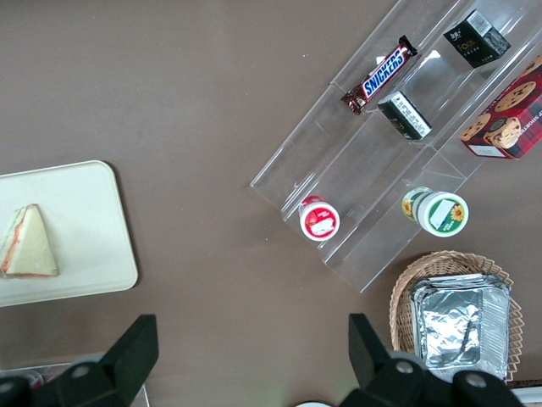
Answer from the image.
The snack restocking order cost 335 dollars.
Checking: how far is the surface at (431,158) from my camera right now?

572 millimetres

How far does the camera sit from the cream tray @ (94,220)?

637 millimetres

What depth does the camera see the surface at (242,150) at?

608 millimetres

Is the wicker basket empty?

No, it isn't.

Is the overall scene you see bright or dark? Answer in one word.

Bright

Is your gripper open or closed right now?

Your gripper is open, with its two black fingers spread apart.

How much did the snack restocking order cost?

The snack restocking order cost 335 dollars.

